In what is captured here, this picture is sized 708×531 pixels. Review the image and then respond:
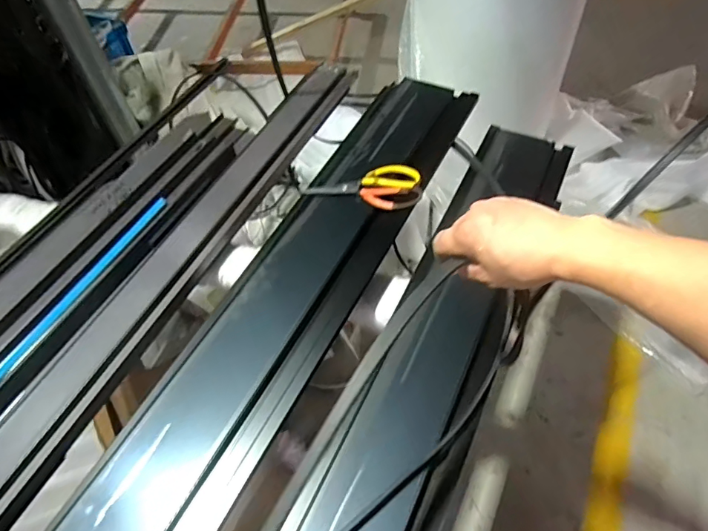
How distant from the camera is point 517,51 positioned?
1.427 metres

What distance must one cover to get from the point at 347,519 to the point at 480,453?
965 mm

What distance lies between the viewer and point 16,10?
4.177 ft

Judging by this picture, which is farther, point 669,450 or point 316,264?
point 669,450

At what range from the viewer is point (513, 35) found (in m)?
1.393

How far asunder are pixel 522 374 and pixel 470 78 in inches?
38.08

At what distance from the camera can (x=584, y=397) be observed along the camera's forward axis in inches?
59.94

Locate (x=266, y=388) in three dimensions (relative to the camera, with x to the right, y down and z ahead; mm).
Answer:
(-119, 168, 652)

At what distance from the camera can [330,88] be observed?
1.066m

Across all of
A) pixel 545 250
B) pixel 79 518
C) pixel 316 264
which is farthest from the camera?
pixel 316 264

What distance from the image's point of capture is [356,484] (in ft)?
1.993

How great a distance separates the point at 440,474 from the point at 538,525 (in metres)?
0.949

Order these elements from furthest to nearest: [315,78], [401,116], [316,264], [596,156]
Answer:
[596,156] → [315,78] → [401,116] → [316,264]

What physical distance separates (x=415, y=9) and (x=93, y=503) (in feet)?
5.241

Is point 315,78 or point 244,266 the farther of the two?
point 315,78

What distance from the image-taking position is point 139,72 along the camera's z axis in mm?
1830

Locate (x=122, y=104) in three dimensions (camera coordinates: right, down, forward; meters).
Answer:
(-0.692, -0.481, 1.437)

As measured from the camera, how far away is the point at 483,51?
1.465 meters

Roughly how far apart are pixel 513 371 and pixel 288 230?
1068 millimetres

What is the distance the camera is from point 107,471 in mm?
599

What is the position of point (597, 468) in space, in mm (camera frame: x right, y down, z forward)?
(715, 597, 1412)

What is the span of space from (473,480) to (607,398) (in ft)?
1.701

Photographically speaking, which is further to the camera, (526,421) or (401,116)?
(526,421)
